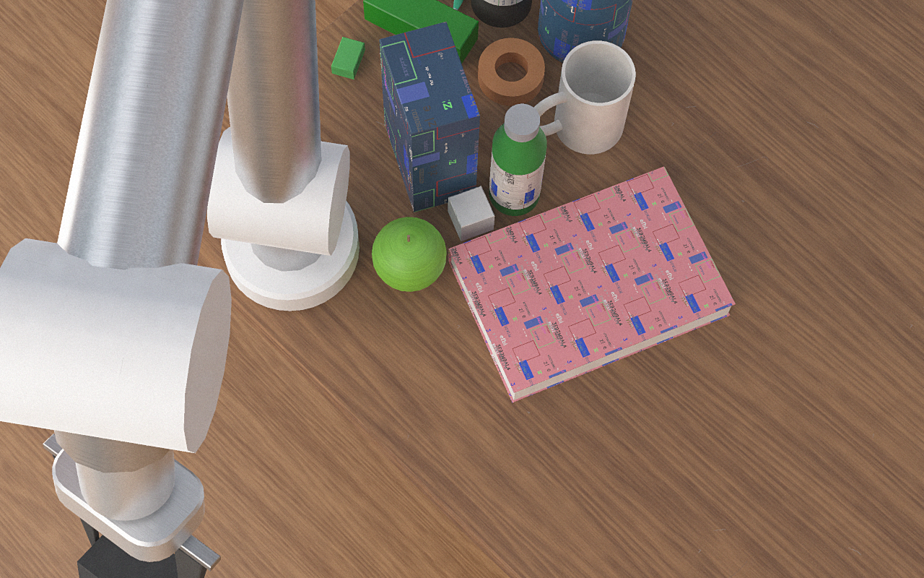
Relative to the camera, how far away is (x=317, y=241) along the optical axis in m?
1.322

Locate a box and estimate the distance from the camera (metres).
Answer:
(429, 115), 1.342 metres

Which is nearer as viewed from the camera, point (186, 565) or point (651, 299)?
point (186, 565)

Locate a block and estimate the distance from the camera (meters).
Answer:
[348, 58], 1.525 meters

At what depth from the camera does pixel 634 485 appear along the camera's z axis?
139.1 centimetres

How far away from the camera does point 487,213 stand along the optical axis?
144.9cm

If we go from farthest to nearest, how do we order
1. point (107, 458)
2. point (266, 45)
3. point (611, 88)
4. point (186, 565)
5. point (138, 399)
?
point (611, 88), point (266, 45), point (186, 565), point (107, 458), point (138, 399)

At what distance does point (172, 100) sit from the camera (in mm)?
814

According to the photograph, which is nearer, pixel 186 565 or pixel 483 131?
pixel 186 565

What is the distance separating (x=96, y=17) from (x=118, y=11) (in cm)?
187.3

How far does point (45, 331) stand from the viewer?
2.505 feet

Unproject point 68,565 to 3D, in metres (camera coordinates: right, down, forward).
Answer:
(-0.566, 0.397, 2.298)

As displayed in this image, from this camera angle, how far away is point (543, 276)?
143.0 centimetres

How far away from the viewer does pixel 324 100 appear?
1.525 meters

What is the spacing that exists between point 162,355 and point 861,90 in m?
0.965

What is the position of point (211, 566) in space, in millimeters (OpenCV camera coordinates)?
(-146, 162, 934)

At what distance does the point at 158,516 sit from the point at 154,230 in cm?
20.4

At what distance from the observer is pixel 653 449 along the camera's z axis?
4.603 feet

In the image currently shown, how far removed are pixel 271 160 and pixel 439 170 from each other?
20.5cm
